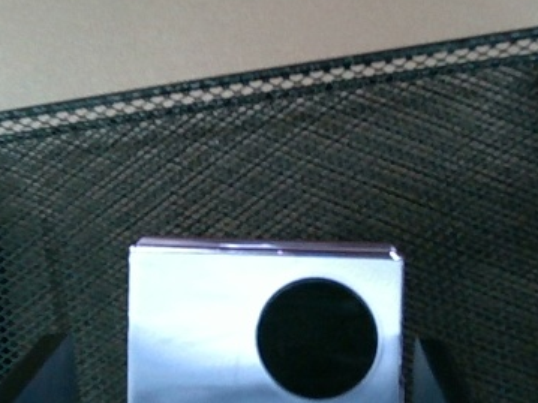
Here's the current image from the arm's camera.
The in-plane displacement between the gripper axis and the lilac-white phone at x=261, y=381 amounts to four millimetres to the right and zero millimetres down.
